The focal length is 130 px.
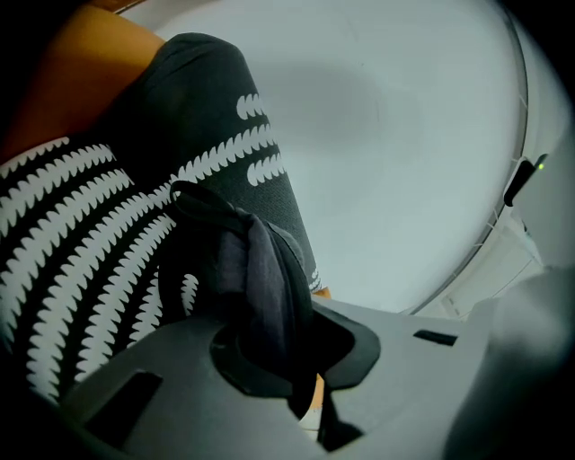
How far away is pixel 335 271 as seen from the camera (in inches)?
26.97

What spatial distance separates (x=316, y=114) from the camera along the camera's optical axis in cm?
26.7

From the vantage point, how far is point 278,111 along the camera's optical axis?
0.257 m

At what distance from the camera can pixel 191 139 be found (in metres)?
0.192

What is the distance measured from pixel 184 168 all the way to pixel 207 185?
0.191 ft

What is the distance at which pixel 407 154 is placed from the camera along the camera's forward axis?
1.090 ft

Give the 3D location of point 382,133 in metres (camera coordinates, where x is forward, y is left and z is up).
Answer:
(0.297, -0.265, 0.275)

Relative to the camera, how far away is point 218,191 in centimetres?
26.5

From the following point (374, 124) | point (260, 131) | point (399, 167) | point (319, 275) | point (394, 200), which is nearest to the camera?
point (260, 131)

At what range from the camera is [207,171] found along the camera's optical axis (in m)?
0.235

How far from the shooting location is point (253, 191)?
295mm

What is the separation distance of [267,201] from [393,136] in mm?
424

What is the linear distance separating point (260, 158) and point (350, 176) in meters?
0.271

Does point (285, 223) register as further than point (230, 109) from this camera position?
Yes

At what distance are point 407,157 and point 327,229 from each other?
1.265 feet

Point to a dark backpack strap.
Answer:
(260, 278)

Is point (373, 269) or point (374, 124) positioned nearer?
point (374, 124)

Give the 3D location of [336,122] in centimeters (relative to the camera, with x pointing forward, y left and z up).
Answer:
(28.0, -11.7, 26.9)
